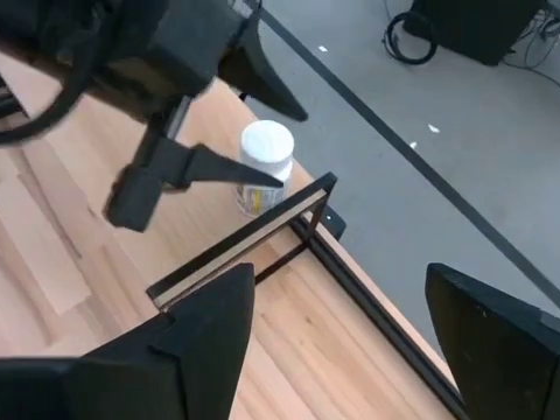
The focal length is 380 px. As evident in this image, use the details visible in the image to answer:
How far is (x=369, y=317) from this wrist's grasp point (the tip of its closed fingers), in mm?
421

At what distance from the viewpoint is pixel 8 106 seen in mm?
572

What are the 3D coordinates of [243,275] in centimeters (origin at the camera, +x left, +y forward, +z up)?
(0.9, 9.6, -1.7)

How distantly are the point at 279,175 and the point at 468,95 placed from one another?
6.724 ft

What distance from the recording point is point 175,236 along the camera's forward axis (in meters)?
0.363

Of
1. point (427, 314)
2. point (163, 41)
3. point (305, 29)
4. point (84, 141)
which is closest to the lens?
point (163, 41)

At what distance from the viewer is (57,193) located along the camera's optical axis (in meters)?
0.530

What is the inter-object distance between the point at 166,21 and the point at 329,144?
1591 millimetres

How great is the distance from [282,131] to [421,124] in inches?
67.70

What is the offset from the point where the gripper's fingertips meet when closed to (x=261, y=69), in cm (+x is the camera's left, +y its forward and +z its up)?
(3.0, 14.2, 11.1)

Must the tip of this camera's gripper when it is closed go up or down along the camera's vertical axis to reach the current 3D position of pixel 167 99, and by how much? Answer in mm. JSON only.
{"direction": "up", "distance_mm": 79}

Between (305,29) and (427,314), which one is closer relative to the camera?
(427,314)

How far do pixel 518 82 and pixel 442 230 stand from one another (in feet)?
3.971

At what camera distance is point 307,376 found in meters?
0.456

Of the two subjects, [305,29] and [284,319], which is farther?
[305,29]

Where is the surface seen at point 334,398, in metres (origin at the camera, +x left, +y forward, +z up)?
(-0.065, 0.447, -0.226)

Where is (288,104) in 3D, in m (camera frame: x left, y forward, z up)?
(-0.007, 0.268, 0.074)

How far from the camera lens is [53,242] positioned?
49.7 cm

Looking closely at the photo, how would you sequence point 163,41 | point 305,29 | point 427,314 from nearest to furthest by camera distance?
point 163,41 → point 427,314 → point 305,29

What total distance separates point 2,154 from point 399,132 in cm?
160.7

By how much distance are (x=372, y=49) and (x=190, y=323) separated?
2.251 metres

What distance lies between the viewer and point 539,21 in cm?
226.1

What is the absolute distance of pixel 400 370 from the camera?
471 millimetres

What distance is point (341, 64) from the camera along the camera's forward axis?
6.476ft

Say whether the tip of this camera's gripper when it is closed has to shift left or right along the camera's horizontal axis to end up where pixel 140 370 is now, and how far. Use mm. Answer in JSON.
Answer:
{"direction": "left", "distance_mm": 36}

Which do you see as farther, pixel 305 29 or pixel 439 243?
pixel 305 29

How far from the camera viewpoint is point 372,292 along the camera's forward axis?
49.7 centimetres
